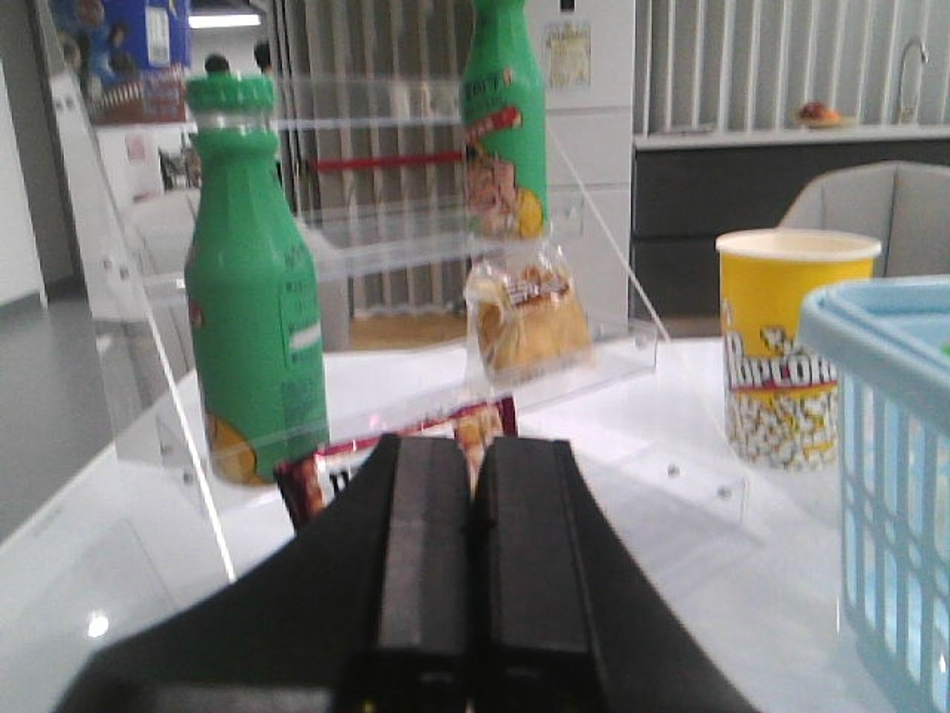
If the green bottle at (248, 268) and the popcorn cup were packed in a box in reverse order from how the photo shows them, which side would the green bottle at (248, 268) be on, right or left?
Right
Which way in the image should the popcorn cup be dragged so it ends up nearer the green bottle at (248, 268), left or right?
Left
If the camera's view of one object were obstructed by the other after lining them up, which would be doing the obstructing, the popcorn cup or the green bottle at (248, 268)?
The green bottle
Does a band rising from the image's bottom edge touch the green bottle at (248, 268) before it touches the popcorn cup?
No
